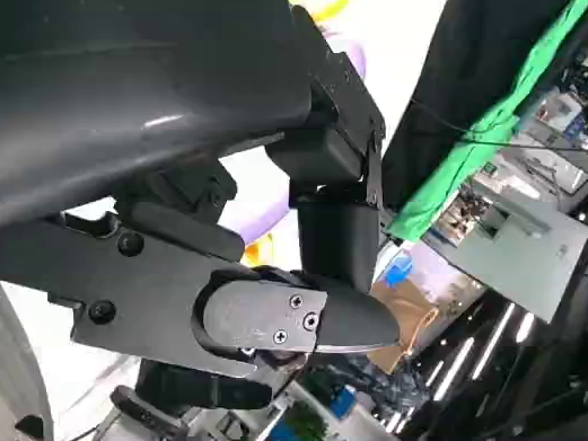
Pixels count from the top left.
> Need depth of the spot at pixel [506, 384] from the camera. (in m)
4.67
> Is the spot at pixel [482, 176] or is the spot at pixel [306, 424] the farther one from the camera?
spot at pixel [306, 424]
> Is the spot at pixel [148, 421] farther from the camera than the spot at pixel [552, 377], or is it the other way around?
spot at pixel [552, 377]
> What depth would a depth sensor at the camera report for the spot at pixel [421, 51] in m?
0.56
> So how far is the spot at pixel [482, 176] from the spot at pixel [458, 372] in m?
4.61
> Report the depth value at the spot at pixel [458, 372]. (in m)
5.57
